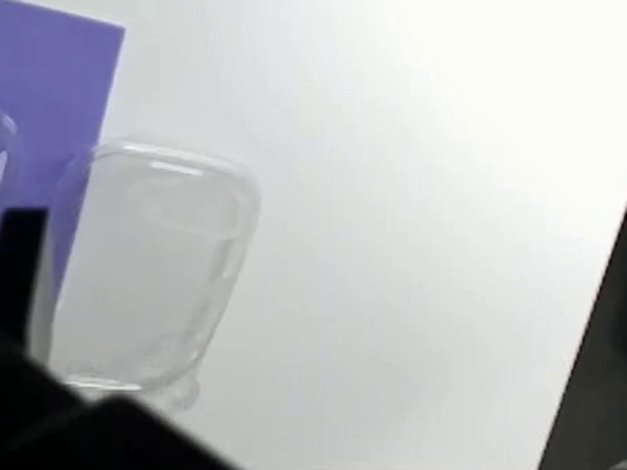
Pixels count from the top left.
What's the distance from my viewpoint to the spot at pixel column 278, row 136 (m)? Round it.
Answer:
0.68
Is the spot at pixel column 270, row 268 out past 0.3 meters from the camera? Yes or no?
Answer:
Yes
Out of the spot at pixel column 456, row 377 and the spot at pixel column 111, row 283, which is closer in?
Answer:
spot at pixel column 111, row 283
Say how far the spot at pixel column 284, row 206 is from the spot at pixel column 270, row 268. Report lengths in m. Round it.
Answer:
0.05
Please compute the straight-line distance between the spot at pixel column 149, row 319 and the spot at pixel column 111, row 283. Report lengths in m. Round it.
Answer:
0.04
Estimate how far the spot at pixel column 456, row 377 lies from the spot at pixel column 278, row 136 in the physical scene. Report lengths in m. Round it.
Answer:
0.23
